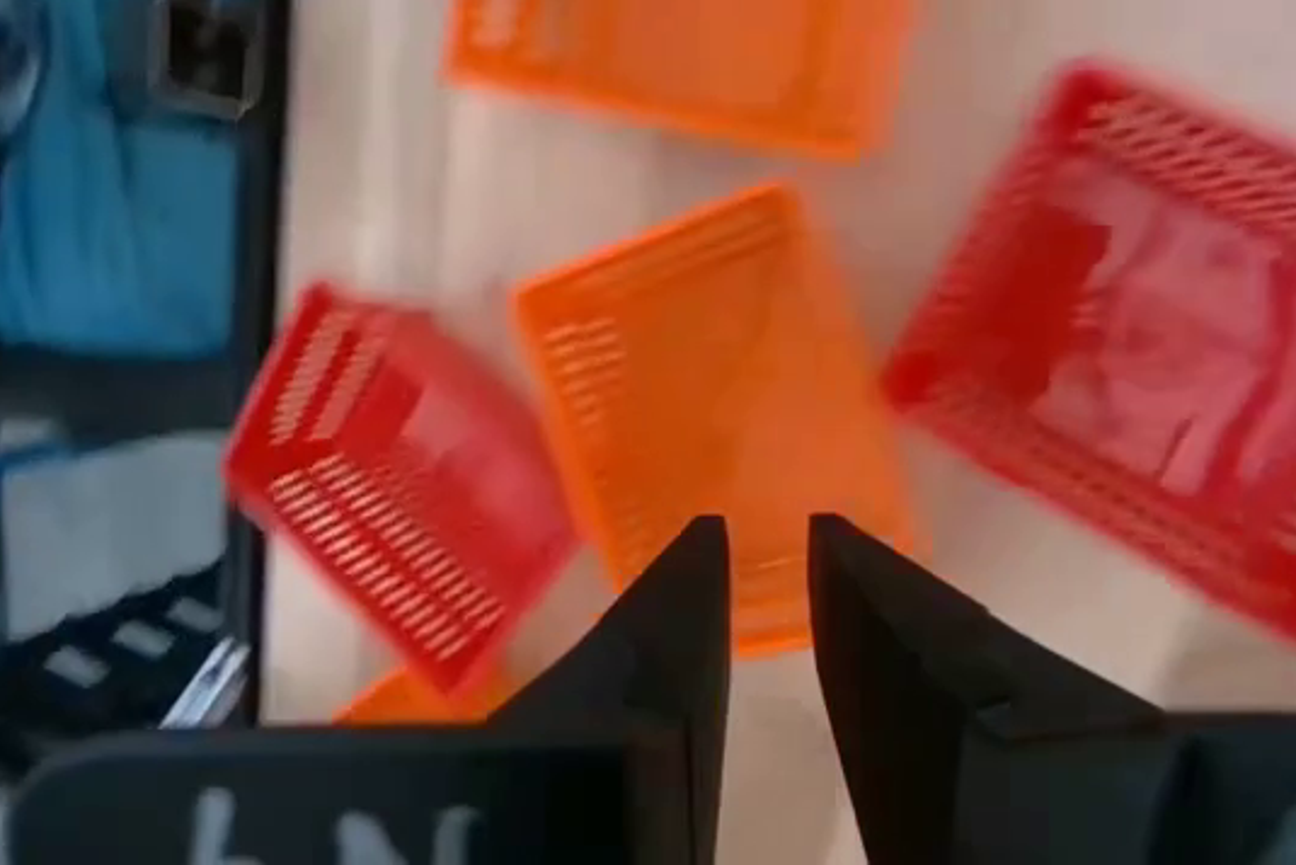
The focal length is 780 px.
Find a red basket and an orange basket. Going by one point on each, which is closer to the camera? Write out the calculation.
Red basket: pixel (1188, 352), depth: about 25.7 cm
Orange basket: pixel (691, 335), depth: about 30.2 cm
Comparison: 25.7 < 30.2
Answer: red basket
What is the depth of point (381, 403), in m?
0.346
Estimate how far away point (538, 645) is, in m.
0.348
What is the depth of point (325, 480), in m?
0.355
